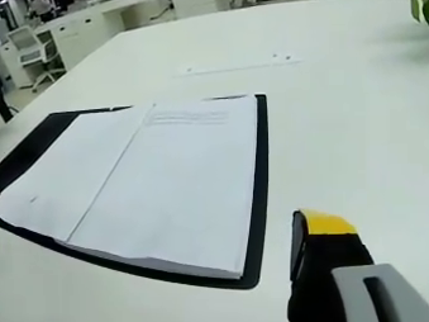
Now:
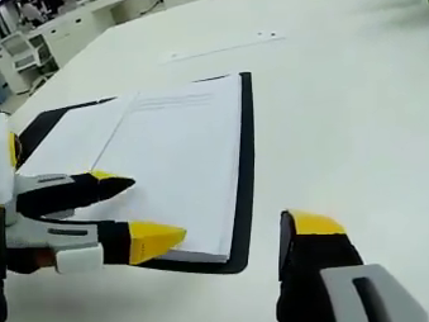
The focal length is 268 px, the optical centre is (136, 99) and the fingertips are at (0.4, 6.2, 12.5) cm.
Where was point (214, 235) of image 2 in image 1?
[229, 253]
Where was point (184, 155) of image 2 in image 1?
[200, 172]
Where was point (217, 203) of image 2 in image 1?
[231, 223]
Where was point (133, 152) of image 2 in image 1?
[149, 165]
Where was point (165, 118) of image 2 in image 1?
[181, 133]
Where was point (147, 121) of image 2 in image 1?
[163, 134]
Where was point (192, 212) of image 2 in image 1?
[208, 229]
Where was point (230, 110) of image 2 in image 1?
[246, 132]
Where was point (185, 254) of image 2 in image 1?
[199, 269]
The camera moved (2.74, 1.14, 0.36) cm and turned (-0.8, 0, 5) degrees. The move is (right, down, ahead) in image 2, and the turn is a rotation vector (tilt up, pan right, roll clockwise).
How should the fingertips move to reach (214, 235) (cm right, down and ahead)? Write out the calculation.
Match in image 1: (229, 253)
Lens distortion: too large to triangulate
Estimated depth ≈ 19.3 cm
Right of the camera ≈ 6.4 cm
Down from the camera ≈ 11.1 cm
From the fingertips = (right, down, depth) − fingertips = (6.4, 11.1, 19.3) − (0.4, 6.2, 12.5) = (6.0, 4.9, 6.8) cm
Would the fingertips close on that exact spot? no
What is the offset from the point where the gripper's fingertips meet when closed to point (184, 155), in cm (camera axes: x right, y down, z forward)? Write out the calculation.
Match in image 1: (200, 172)
Lens distortion: too large to triangulate
Estimated depth ≈ 29.6 cm
Right of the camera ≈ 5.4 cm
Down from the camera ≈ 6.3 cm
From the fingertips = (right, down, depth) − fingertips = (5.4, 6.3, 29.6) − (0.4, 6.2, 12.5) = (5.0, 0.1, 17.1) cm
Would the fingertips close on that exact spot? no
